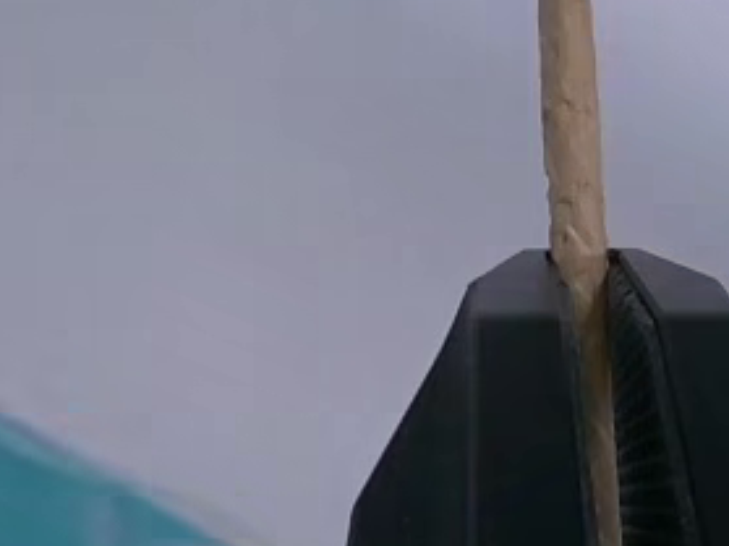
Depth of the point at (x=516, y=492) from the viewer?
6.4 centimeters
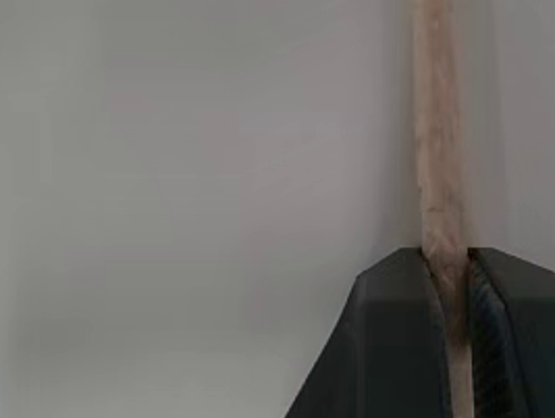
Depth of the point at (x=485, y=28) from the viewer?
10.1 centimeters
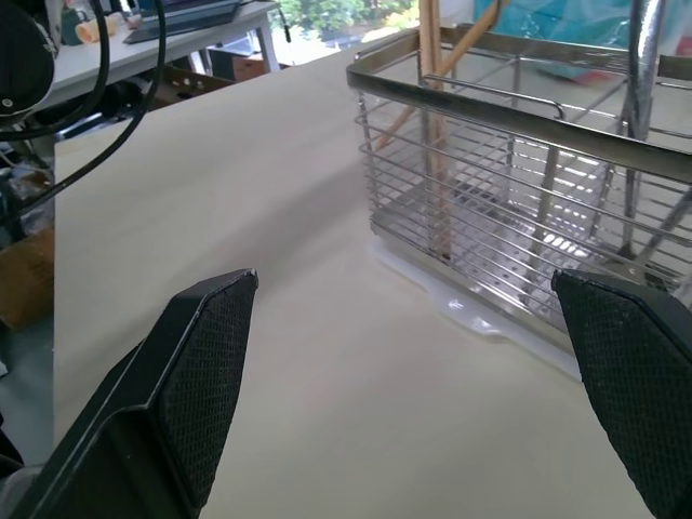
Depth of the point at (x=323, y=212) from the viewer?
39.5 centimeters
